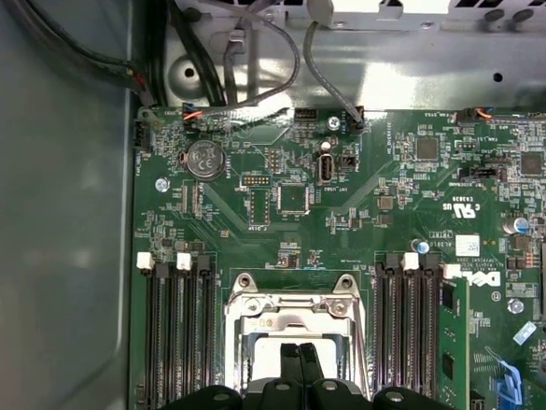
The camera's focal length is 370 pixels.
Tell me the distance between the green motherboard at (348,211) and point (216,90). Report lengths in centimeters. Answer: 10.4 cm
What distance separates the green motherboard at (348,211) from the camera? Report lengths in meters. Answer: 0.203 m
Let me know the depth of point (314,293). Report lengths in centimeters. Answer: 19.9 cm
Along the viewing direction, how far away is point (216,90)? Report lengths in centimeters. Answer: 21.7 cm
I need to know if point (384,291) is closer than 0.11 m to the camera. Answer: no
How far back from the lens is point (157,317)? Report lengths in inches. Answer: 7.8 in
